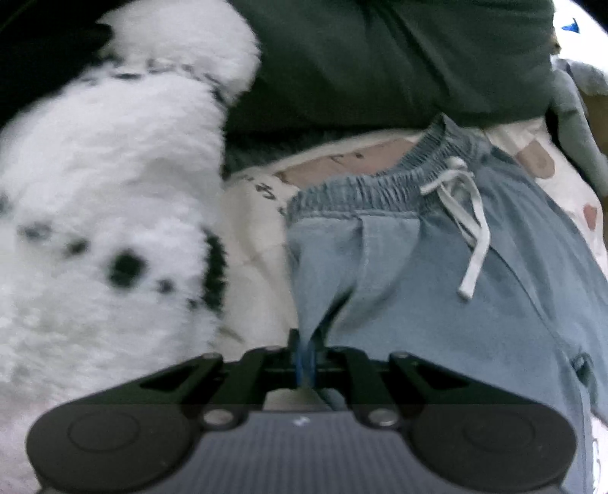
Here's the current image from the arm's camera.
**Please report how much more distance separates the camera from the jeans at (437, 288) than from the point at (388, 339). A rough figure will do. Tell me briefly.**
0.03 meters behind.

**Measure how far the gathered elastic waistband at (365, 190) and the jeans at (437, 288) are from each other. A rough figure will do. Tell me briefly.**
0.10 meters

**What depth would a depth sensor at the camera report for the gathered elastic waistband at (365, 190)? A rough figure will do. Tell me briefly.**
It's about 0.21 meters away.

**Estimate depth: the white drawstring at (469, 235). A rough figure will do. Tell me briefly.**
That's 0.24 meters.

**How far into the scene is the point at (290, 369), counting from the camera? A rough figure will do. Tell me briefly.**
Depth: 0.09 meters.

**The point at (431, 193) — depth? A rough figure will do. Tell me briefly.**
Looks like 0.25 meters.

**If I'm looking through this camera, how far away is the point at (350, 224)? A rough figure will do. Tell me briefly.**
The camera is 0.19 meters from the point at (350, 224).

